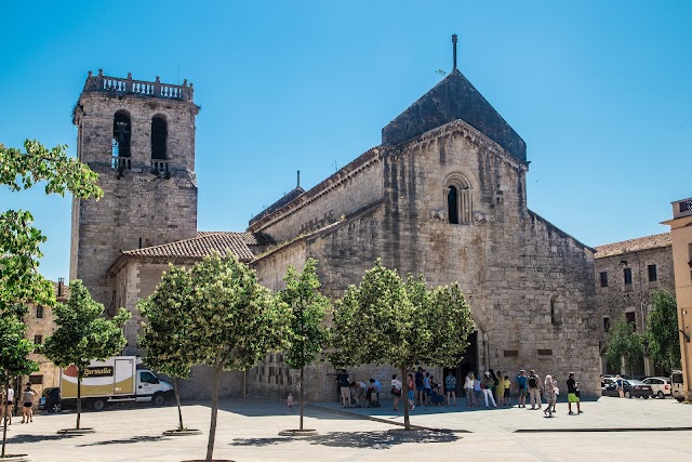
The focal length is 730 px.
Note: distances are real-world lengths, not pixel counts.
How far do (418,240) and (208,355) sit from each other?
1791cm

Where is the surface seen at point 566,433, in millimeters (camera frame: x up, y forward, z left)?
(-5619, 20422, -6114)

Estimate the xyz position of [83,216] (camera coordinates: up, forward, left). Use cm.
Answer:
(78, 4103, 1464)

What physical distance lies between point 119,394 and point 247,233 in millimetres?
15766

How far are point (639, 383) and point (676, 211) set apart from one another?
10.5 metres

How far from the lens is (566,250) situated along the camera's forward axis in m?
33.7

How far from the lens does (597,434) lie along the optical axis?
20078mm

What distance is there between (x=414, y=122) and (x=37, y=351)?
60.8ft

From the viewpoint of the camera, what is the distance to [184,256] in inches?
1439

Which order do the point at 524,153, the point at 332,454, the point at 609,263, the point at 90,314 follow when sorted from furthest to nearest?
the point at 609,263, the point at 524,153, the point at 90,314, the point at 332,454

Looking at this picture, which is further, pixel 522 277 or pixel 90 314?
pixel 522 277

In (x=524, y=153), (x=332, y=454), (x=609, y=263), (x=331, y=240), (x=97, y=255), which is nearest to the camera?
(x=332, y=454)

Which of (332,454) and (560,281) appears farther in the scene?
(560,281)

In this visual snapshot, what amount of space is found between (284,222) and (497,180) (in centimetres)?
1402

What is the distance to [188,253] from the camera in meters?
37.1

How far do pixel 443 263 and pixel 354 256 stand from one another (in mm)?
4401

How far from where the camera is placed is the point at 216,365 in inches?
597

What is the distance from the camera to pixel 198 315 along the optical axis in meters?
14.5

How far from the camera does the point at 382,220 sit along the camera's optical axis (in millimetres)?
30844

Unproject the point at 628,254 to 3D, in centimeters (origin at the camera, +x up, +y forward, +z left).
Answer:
(-172, 5312, -2044)

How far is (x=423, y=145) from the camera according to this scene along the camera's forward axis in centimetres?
3216

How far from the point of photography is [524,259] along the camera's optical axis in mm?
33156

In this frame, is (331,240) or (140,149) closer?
(331,240)
